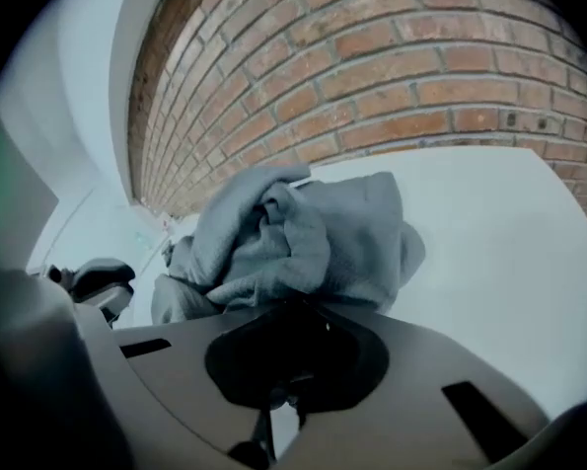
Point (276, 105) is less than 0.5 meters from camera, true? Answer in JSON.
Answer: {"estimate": true}
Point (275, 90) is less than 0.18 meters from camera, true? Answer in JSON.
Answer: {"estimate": false}
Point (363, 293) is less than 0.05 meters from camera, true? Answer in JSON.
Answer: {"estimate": false}
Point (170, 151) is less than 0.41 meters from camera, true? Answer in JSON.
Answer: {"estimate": false}
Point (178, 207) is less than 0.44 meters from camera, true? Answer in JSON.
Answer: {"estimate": false}
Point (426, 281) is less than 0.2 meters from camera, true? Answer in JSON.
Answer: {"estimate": true}
